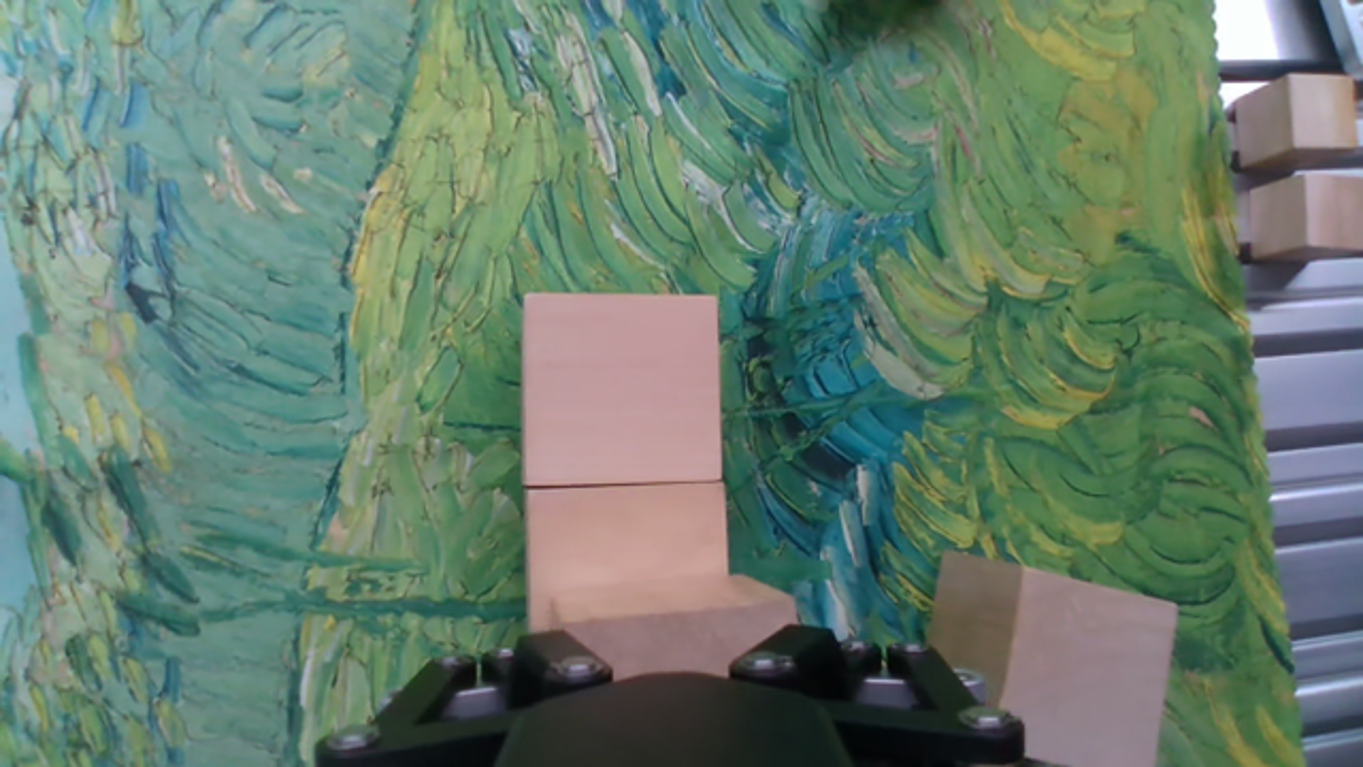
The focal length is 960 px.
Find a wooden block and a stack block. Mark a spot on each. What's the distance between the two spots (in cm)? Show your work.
Wooden block: at (622, 350), depth ≈ 30.0 cm
Stack block: at (635, 589), depth ≈ 28.6 cm
Gap in the image plane ≈ 7.2 cm
Depth gap = 30.0 − 28.6 = 1.4 cm
Straight-line distance = √(gap in the image plane² + depth gap²) = √(7.2² + 1.4²) = 7.3 cm
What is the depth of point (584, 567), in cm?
29.3
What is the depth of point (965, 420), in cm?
37.5
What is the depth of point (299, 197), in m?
0.336
